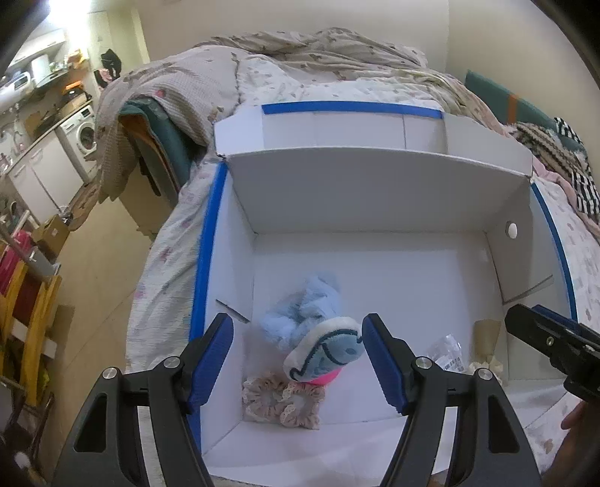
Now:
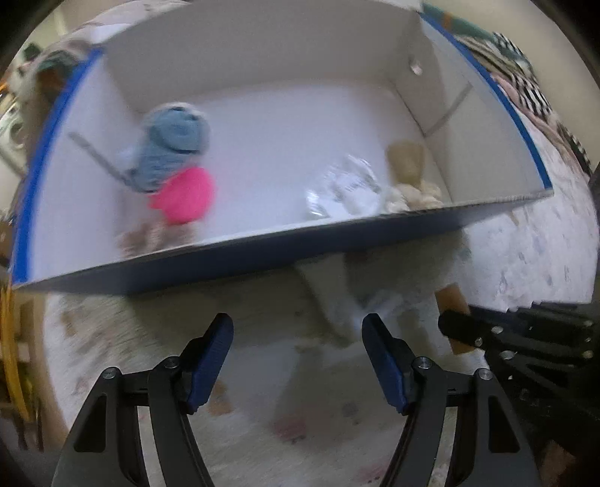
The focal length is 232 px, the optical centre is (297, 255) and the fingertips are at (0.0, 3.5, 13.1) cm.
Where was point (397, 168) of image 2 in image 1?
[478, 343]
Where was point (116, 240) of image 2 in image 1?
[243, 383]
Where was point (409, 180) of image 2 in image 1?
[485, 357]
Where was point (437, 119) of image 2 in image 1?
[518, 293]
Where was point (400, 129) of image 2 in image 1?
[486, 302]
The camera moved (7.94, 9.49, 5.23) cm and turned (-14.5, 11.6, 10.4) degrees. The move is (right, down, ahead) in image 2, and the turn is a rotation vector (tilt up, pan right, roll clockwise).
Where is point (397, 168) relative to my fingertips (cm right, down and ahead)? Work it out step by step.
Match in image 1: (478, 343)
Lens distortion: too large to triangulate
Depth by eye ≈ 19.5 cm
Right of the camera ≈ 9.6 cm
Down from the camera ≈ -8.3 cm
Offset = (right, down, depth) - fingertips = (9.6, -8.3, 19.5) - (0.0, 3.5, 13.1) = (9.6, -11.8, 6.4) cm
Between the fingers? no
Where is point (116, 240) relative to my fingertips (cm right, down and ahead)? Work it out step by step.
Match in image 1: (243, 383)
Lens distortion: too large to triangulate
Depth by eye ≈ 15.1 cm
Right of the camera ≈ -15.3 cm
Down from the camera ≈ -1.3 cm
Offset = (right, down, depth) - fingertips = (-15.3, -1.3, 15.1) - (0.0, 3.5, 13.1) = (-15.3, -4.8, 2.0) cm
Between the fingers? no
